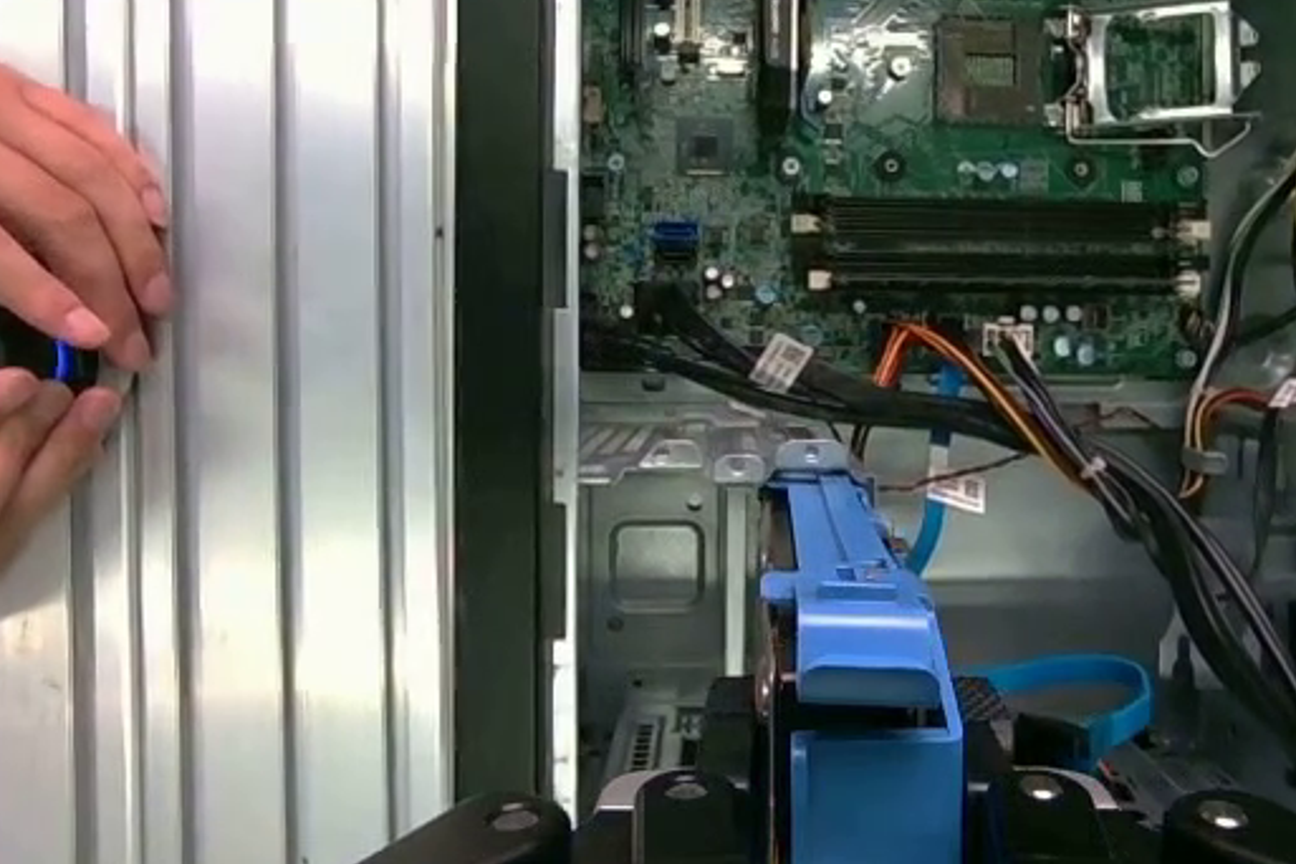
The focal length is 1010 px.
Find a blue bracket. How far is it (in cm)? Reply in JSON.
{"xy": [877, 786], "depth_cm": 11.9}
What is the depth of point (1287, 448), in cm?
33.6
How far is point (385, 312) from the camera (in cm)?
39.4
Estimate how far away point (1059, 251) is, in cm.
38.5
